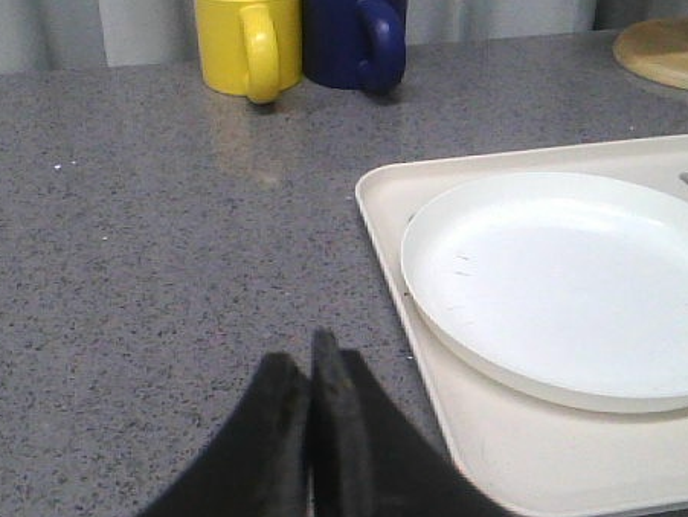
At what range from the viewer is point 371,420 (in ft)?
0.32

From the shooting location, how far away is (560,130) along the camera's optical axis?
560mm

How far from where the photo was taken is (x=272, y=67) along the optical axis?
0.56 m

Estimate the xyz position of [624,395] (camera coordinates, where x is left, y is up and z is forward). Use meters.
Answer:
(-0.119, -0.058, 0.328)

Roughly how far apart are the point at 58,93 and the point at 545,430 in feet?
1.60

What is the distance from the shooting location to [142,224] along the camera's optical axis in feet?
1.51

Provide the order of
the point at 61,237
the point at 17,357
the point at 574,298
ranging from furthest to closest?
the point at 61,237, the point at 574,298, the point at 17,357

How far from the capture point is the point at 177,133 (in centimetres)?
56.1

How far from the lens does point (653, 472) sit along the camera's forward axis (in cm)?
31.4

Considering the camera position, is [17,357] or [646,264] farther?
[646,264]

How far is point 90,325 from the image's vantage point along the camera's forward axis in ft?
1.26

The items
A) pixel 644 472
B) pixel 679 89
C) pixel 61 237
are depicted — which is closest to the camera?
pixel 644 472

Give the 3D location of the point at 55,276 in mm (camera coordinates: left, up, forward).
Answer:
(163, -10, 418)

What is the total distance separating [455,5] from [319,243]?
1.188 ft

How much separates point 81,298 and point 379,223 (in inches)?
7.04

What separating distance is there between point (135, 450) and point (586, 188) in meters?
0.31

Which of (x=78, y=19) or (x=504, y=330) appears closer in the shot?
(x=504, y=330)

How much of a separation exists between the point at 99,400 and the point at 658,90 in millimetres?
494

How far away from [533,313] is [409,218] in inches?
4.20

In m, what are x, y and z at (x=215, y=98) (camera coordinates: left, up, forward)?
(0.106, 0.133, 0.611)

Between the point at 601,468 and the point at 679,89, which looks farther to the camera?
the point at 679,89

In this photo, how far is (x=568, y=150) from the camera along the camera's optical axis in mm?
512

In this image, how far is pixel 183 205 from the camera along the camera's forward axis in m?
0.48
